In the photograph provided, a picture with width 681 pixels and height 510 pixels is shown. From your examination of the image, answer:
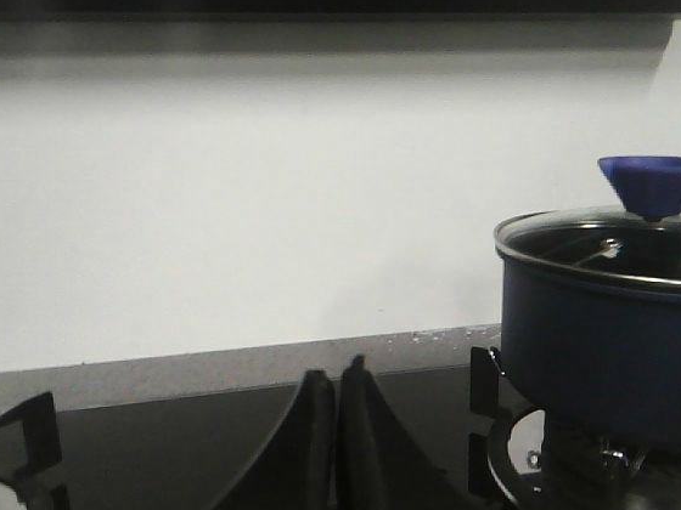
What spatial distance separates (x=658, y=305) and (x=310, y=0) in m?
0.341

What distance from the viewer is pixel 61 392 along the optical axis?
503 mm

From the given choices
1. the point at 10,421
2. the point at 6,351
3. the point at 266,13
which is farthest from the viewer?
the point at 6,351

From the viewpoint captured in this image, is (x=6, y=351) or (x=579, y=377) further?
(x=6, y=351)

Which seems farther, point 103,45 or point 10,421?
point 103,45

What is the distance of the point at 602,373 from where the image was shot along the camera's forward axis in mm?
295

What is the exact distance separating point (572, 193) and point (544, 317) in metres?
0.342

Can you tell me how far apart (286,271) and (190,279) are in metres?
0.090

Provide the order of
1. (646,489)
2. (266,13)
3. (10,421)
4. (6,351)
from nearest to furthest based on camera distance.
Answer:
(646,489), (10,421), (266,13), (6,351)

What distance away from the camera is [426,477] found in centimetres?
7.1

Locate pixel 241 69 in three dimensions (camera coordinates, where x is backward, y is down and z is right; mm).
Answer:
(-526, -164, -88)

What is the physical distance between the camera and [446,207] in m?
0.598

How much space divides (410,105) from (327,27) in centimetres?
10.5

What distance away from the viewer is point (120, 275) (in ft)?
1.779

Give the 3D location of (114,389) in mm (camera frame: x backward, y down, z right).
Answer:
(-506, 113, -189)

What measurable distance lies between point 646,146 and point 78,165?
552mm

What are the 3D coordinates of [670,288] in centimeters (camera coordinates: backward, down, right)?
(-26.7, 1.5, 14.6)

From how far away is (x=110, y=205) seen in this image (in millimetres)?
524

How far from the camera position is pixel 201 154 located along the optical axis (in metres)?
0.532

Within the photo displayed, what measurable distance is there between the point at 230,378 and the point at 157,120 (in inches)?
9.18

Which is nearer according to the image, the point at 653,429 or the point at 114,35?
the point at 653,429

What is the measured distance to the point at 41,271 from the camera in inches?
20.74

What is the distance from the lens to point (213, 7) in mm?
455
